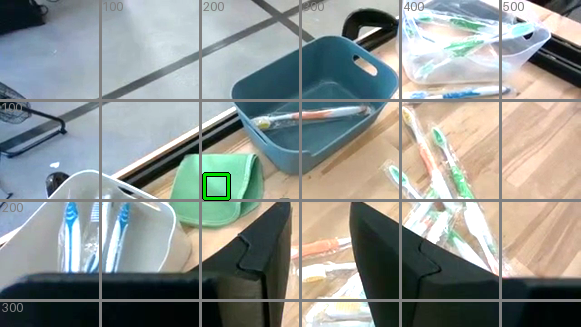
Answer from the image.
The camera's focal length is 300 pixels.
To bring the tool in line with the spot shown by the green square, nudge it left.
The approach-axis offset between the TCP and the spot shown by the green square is 0.243m.
